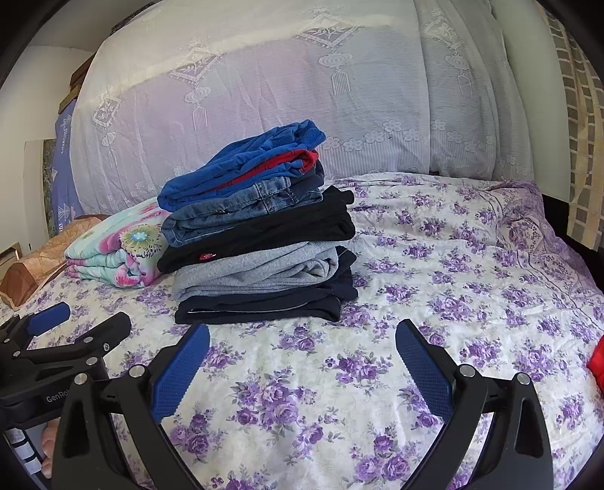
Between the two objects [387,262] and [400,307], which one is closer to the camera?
[400,307]

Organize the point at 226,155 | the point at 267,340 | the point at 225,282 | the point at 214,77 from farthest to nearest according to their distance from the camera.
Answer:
the point at 214,77
the point at 226,155
the point at 225,282
the point at 267,340

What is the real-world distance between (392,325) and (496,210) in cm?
45.4

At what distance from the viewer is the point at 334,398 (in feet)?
0.596

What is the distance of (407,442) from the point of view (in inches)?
5.02

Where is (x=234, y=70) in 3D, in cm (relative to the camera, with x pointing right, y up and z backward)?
(-21.9, 59.1, -53.7)

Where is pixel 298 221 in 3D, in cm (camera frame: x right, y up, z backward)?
(-0.6, 4.2, -27.9)

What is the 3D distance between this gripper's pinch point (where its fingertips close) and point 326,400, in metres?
0.107

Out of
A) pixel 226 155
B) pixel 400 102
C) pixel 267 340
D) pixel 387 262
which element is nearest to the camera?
pixel 267 340

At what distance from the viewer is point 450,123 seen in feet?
1.574

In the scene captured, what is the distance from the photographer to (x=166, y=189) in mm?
271

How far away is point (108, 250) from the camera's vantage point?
0.355 metres

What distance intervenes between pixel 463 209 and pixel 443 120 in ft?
0.864

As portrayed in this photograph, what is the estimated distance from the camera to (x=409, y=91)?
18.51 inches

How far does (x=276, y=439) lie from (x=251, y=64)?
853 mm

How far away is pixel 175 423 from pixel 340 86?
2.507ft

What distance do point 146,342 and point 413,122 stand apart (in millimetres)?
745

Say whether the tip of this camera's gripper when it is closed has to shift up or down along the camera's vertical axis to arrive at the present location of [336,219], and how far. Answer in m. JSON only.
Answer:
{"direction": "up", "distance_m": 0.084}

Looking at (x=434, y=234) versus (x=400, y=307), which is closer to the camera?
(x=400, y=307)

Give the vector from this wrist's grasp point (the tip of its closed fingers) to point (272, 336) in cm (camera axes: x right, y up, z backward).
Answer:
(-3.9, -6.0, -14.0)

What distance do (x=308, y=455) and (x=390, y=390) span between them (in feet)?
0.318

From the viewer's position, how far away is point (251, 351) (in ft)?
0.808

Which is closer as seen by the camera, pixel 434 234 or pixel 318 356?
pixel 318 356

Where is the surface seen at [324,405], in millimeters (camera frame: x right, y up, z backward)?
(19, -131, -176)

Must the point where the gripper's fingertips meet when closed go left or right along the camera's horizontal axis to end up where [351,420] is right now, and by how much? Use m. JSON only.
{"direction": "right", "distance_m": 0.039}

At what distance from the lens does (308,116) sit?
57.5 centimetres

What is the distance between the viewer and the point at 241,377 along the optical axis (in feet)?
0.694
